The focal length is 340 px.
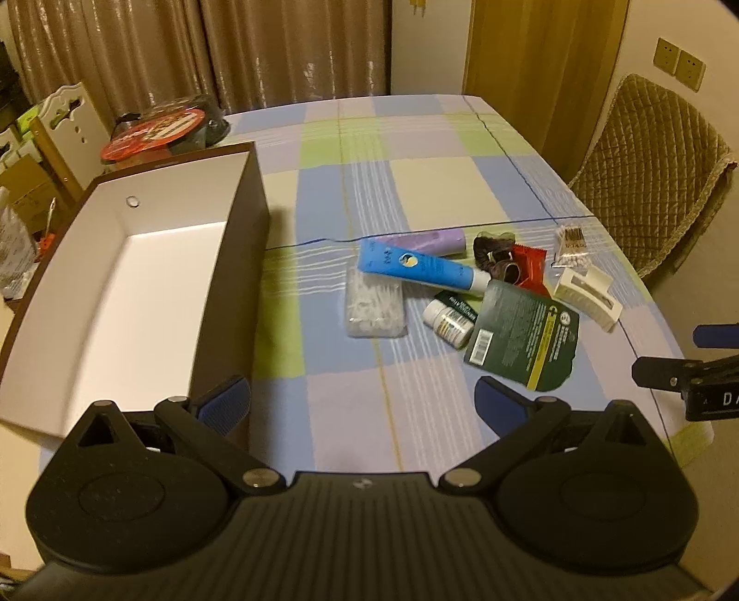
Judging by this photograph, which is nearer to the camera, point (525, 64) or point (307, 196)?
point (307, 196)

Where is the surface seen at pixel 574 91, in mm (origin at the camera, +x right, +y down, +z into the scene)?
(618, -590, 732)

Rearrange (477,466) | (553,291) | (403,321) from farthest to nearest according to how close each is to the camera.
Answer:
(553,291) > (403,321) > (477,466)

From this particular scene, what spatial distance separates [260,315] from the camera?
34.8cm

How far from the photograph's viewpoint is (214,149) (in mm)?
358

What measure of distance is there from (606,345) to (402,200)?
32.2 centimetres

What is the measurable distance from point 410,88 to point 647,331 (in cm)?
119.4

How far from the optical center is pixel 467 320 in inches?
12.31

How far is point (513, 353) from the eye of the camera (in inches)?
11.90

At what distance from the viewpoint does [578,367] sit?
30.2 centimetres

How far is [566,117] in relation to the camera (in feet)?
2.638

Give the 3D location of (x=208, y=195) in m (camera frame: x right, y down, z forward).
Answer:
(-0.200, -0.129, 0.402)

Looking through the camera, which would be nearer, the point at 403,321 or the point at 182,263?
the point at 403,321

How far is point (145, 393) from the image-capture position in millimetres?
291

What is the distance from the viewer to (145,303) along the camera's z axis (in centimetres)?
35.9

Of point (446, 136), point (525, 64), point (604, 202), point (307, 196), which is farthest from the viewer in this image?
point (604, 202)

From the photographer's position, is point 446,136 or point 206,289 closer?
point 206,289

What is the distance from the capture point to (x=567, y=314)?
0.995ft

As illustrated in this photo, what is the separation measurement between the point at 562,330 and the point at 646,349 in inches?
5.80

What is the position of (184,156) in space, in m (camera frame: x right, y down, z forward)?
(-0.218, -0.169, 0.357)

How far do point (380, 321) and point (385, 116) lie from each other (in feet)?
1.608

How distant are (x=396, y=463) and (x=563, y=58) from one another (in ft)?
3.307

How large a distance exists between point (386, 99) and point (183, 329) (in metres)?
0.640
